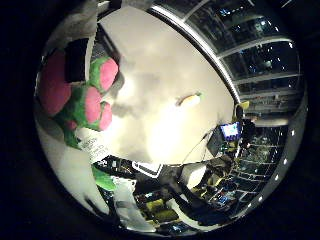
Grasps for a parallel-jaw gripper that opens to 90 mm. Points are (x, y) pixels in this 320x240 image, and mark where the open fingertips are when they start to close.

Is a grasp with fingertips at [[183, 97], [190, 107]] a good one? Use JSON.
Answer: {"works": true}

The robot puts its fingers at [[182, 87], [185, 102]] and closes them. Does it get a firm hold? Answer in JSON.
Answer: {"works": false, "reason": "finger_hits_object"}

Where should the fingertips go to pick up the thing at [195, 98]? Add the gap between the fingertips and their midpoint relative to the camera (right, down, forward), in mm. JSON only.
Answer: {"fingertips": [[188, 94], [191, 107]], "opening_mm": 82, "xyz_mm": [129, 6, 460]}

